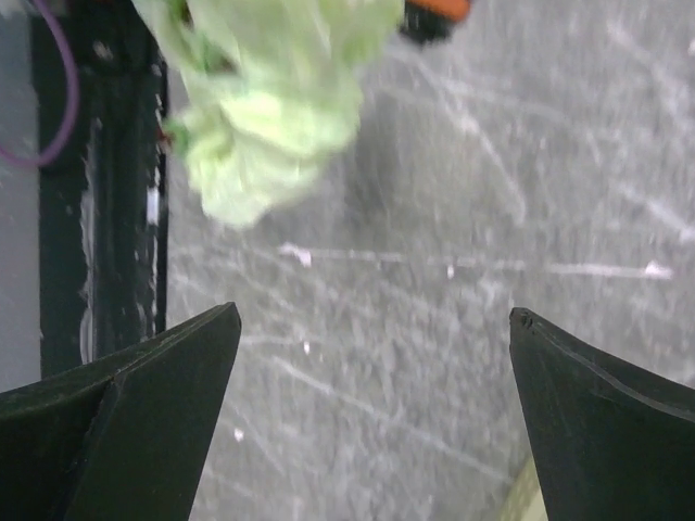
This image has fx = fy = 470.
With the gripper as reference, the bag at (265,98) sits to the left.
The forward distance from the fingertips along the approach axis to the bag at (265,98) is 8.8 centimeters.
